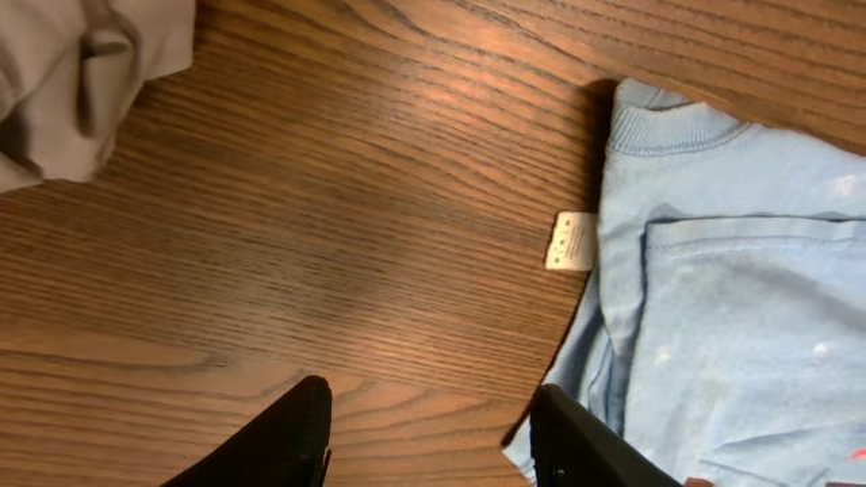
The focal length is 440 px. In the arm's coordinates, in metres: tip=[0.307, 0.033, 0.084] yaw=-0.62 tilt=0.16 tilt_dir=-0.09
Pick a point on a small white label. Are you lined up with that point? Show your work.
Small white label: pixel (570, 250)
Where the gripper would land: (402, 243)
Offset right in the image ≈ 0.073 m
Offset up in the image ≈ -0.007 m
Image right, in the arm's axes = (cos(yaw), sin(yaw)) = (cos(-0.62), sin(-0.62)) = (0.814, -0.581)
Image up, in the arm's axes = (-sin(yaw), cos(yaw)) = (0.581, 0.814)
Move = offset right × image right + offset up × image up = 0.073 × (0.814, -0.581) + (-0.007) × (0.581, 0.814) = (0.055, -0.048) m
New position = tip + move = (0.307, 0.033) + (0.055, -0.048) = (0.362, -0.015) m
Distance to move = √(0.055² + (-0.048)²) = 0.073 m
Lined up (within 0.02 m)? 0.073 ≥ 0.02, so no
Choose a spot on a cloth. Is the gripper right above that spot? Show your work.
Cloth: pixel (717, 367)
Where the gripper would land: (402, 243)
Offset right in the image ≈ 0.145 m
Offset up in the image ≈ -0.060 m
Image right, in the arm's axes = (cos(yaw), sin(yaw)) = (cos(-0.62), sin(-0.62)) = (0.814, -0.581)
Image up, in the arm's axes = (-sin(yaw), cos(yaw)) = (0.581, 0.814)
Move = offset right × image right + offset up × image up = 0.145 × (0.814, -0.581) + (-0.060) × (0.581, 0.814) = (0.083, -0.133) m
New position = tip + move = (0.307, 0.033) + (0.083, -0.133) = (0.390, -0.100) m
Distance to move = √(0.083² + (-0.133)²) = 0.157 m
Lined up (within 0.02 m)? 0.157 ≥ 0.02, so no
